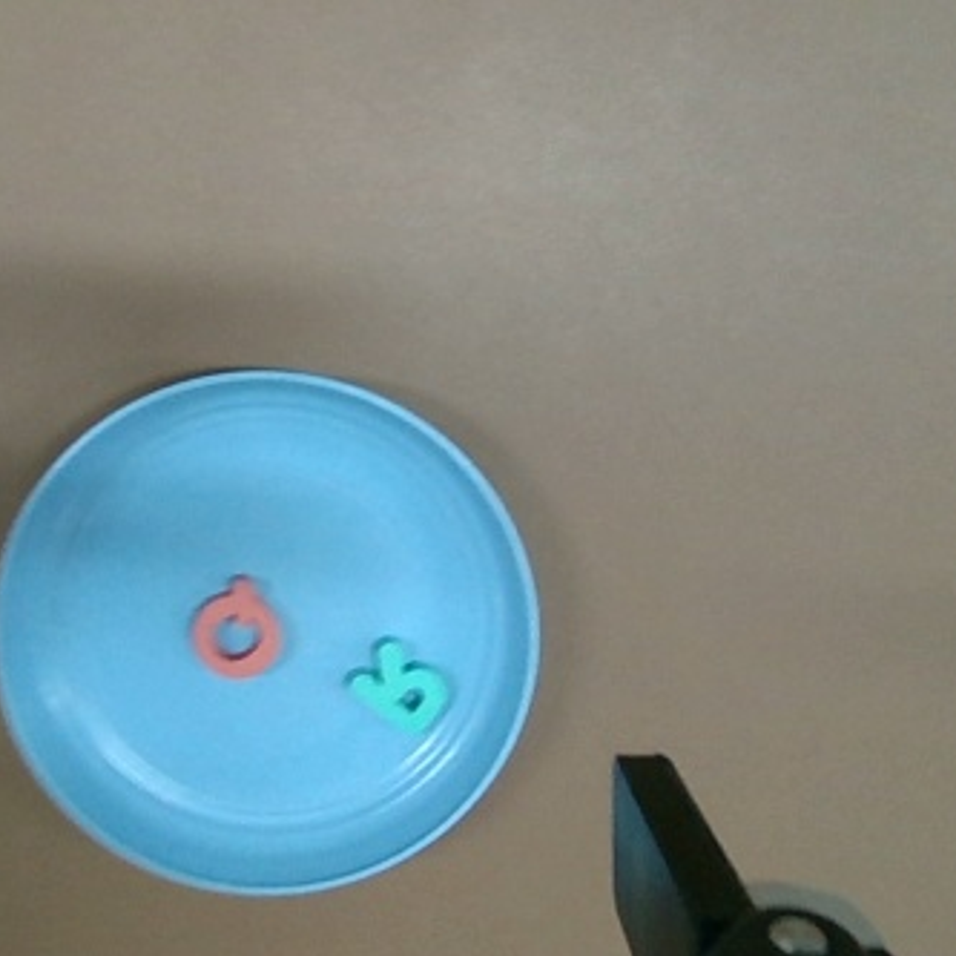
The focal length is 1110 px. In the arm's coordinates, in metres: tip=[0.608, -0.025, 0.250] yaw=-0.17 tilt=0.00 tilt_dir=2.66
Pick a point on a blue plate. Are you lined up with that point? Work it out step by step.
Blue plate: pixel (271, 624)
Going straight down, the gripper lands at: (328, 454)
Gap right in the image: about -0.022 m
Gap up in the image: about -0.063 m
Image right, in the arm's axes = (cos(yaw), sin(yaw)) = (cos(-0.17), sin(-0.17)) = (0.986, -0.169)
Image up, in the arm's axes = (-sin(yaw), cos(yaw)) = (0.169, 0.986)
Move = gap right * image right + gap up * image up = -0.022 * (0.986, -0.169) + (-0.063) * (0.169, 0.986) = (-0.032, -0.058) m
Goal = tip + move = (0.608, -0.025) + (-0.032, -0.058) = (0.576, -0.083) m
Length of the move = sqrt((-0.032)^2 + (-0.058)^2) = 0.066 m
Lined up (within 0.02 m)? 0.066 >= 0.02, so no
